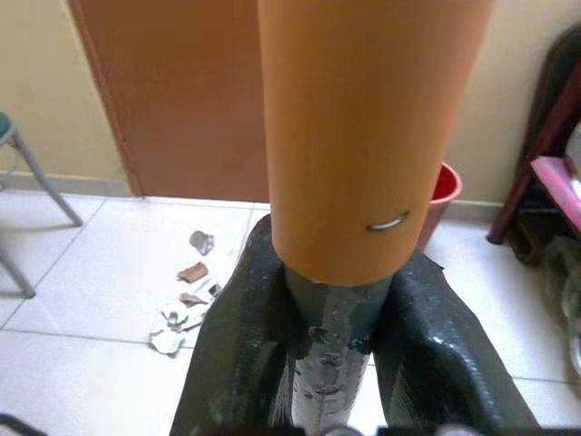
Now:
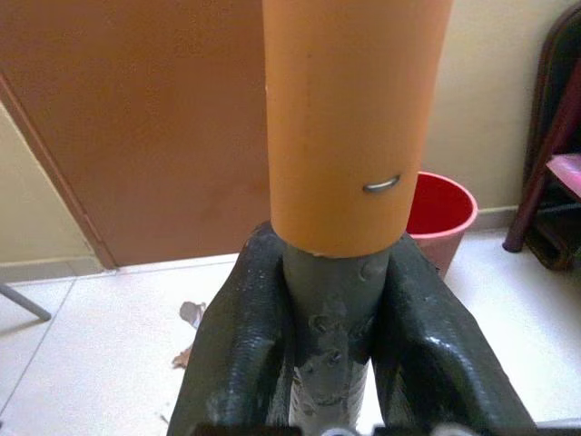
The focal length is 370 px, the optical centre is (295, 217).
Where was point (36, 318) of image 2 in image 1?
[71, 222]
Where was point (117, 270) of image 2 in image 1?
[143, 198]
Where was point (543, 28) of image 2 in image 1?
[549, 40]
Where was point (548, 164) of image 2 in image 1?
[533, 164]
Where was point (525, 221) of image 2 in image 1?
[508, 215]
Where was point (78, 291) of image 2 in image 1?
[108, 208]
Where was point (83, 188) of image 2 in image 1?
[127, 118]
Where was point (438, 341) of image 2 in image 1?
on the gripper
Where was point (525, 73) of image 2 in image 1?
[528, 79]
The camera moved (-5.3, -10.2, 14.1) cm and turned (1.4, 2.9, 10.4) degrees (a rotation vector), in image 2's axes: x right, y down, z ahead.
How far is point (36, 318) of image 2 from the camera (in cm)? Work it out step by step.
In image 1: (71, 222)
Lens distortion: small
With the camera's turn undone = (71, 222) rotated by (-1.4, -2.9, -10.4) degrees = (50, 275)
Shift in y = 275 - 318 = -43 px
Pixels from centre = 275 - 217 = 58 px
Depth = (focal length * move down - pixels from centre * move ahead) / shift = (370 * (-10.2) - 58 * 14.1) / (-43) = (-3774 - 817.8) / (-43) = -4591.8 / (-43) = 106.8 cm
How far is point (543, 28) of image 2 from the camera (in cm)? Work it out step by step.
In image 1: (549, 40)
Lens distortion: small
With the camera's turn undone = (549, 40) rotated by (-1.4, -2.9, -10.4) degrees = (486, 17)
Shift in x = 486 - 543 = -57 px
Pixels from centre = 486 - 295 = 191 px
Depth = (focal length * move right - pixels from centre * move ahead) / shift = (370 * (-5.3) - 191 * 14.1) / (-57) = (-1961 - 2693.1) / (-57) = -4654.1 / (-57) = 81.7 cm
